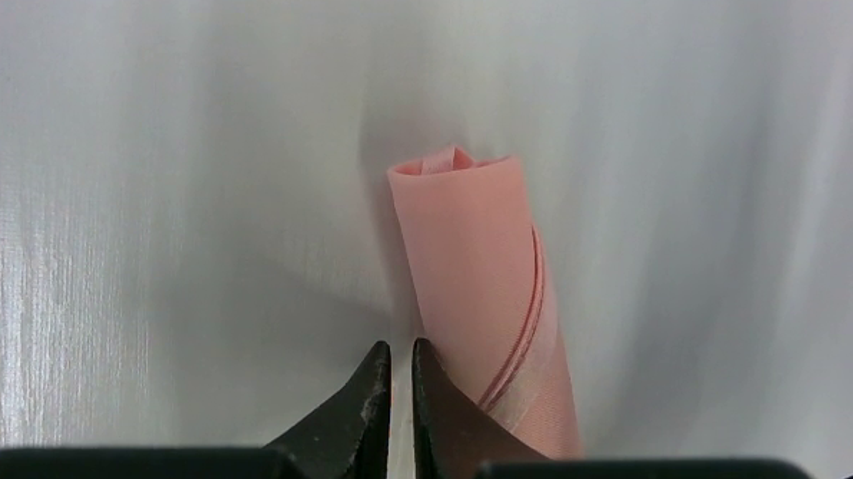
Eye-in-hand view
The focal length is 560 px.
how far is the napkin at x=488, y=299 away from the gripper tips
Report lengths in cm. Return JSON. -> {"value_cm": 2.8}
